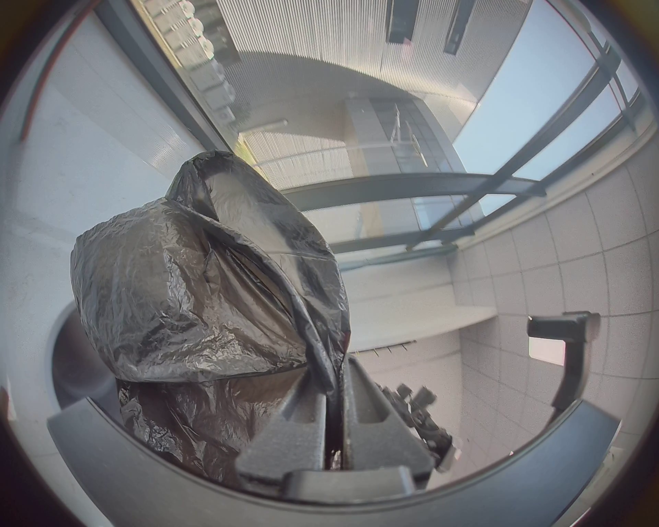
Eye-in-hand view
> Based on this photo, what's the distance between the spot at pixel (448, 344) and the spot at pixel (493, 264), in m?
Around 1.938 m.
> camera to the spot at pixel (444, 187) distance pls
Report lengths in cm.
That's 112.5 cm.
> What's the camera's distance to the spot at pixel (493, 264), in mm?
That's 2211 mm.
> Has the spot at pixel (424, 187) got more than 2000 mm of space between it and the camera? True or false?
false
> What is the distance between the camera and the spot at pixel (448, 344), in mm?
It's roughly 3150 mm from the lens.
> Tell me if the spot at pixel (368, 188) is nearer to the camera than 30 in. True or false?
false
